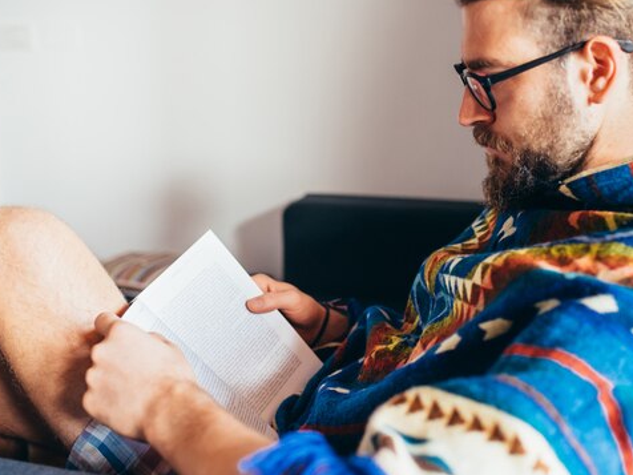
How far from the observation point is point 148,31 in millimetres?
2023

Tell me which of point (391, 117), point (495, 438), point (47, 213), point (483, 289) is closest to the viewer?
point (495, 438)

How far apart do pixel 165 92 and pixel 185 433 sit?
158cm

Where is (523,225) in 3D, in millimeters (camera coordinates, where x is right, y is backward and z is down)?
(246, -821, -14)

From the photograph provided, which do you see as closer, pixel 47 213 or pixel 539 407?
pixel 539 407

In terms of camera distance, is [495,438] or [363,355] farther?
[363,355]

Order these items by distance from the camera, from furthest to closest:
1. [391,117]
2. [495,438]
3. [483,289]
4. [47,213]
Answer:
[391,117] → [47,213] → [483,289] → [495,438]

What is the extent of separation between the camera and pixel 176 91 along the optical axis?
2.04 m

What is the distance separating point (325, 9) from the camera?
1838 millimetres

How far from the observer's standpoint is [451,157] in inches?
72.8

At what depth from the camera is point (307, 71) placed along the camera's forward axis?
6.22ft

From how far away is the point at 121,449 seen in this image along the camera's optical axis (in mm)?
791

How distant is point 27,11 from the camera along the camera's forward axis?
215 centimetres

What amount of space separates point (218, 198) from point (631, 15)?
1.44 metres

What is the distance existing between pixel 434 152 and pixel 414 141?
0.06m

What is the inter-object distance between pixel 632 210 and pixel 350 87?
124cm

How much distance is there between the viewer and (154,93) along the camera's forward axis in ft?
6.78

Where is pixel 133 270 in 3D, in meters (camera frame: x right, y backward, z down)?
(-0.41, -1.60, 0.08)

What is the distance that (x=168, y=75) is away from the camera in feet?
6.68

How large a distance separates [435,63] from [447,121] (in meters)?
0.15

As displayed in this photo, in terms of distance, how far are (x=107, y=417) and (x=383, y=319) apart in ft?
1.56

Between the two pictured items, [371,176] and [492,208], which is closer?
[492,208]

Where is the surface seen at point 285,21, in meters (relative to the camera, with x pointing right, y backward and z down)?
(-0.08, -1.88, -0.58)
